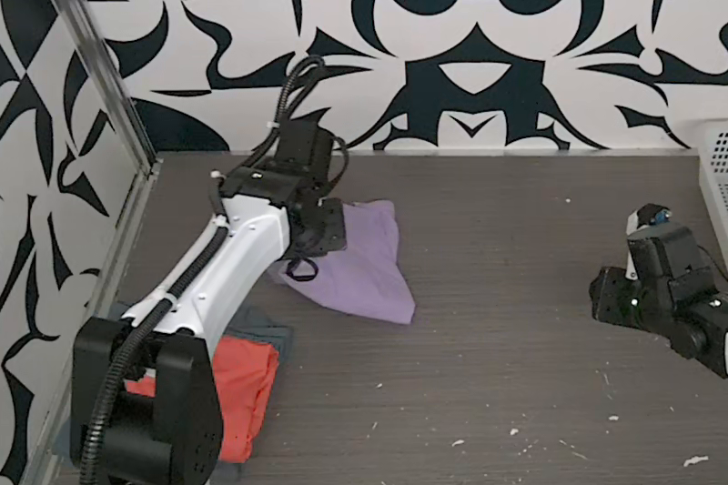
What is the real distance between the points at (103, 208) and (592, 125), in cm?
85.8
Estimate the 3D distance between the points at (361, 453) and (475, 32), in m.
0.656
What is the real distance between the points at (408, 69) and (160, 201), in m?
0.489
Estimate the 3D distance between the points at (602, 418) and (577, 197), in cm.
39.8
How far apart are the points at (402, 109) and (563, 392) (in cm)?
56.7
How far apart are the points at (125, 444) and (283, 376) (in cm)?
48.3
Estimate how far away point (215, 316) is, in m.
0.550
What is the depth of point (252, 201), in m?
0.639
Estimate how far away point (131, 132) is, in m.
1.206
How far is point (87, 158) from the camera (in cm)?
110.3
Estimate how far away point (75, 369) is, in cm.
49.2
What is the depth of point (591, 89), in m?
1.176
